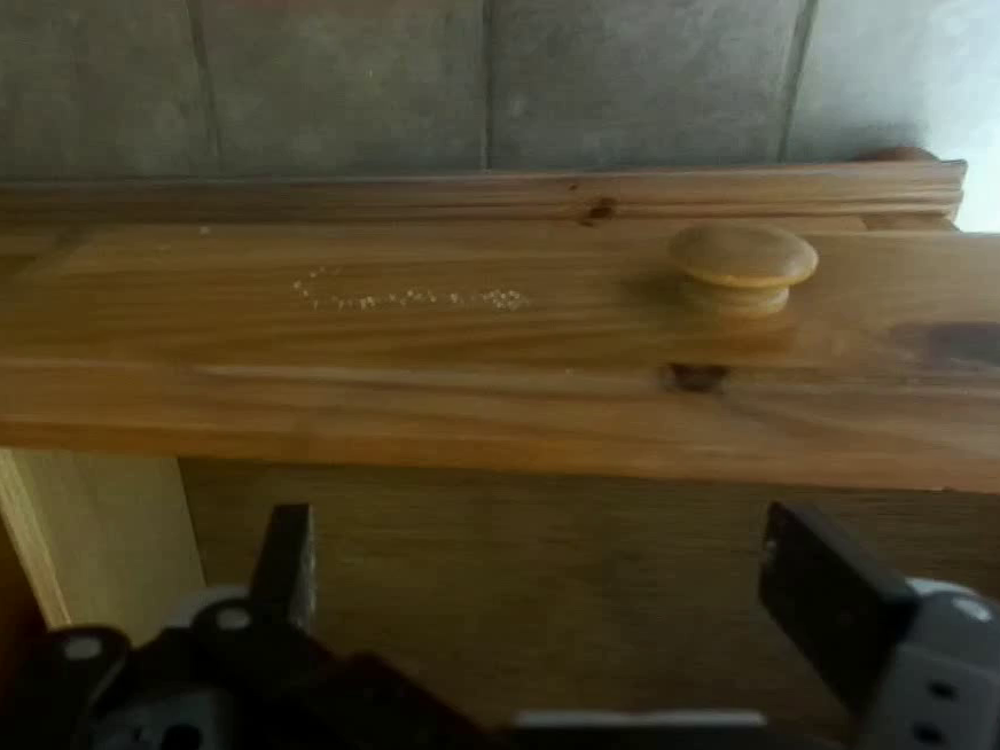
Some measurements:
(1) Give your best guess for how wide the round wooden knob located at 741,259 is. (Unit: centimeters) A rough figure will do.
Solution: about 4 centimeters
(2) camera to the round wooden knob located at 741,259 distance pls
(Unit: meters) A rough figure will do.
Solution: about 0.26 meters
